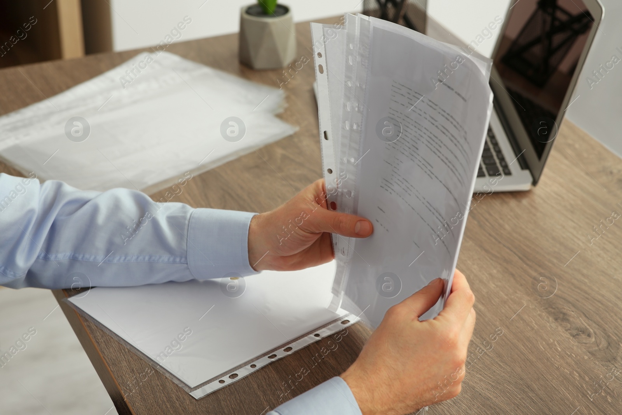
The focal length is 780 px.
The document @ (399, 154) appears at a camera distance of 71.1 centimetres.
Between the white geometric pot @ (266, 37) and the blank white paper @ (213, 318), the greater distance from the camera belongs to the white geometric pot.
The real-world width of the white geometric pot @ (266, 37) is close to 8.5 centimetres.
Based on the photo, the length of the document @ (399, 154) is estimated at 27.0 centimetres.
At its longest, the blank white paper @ (213, 318) measures roughly 28.0 centimetres.
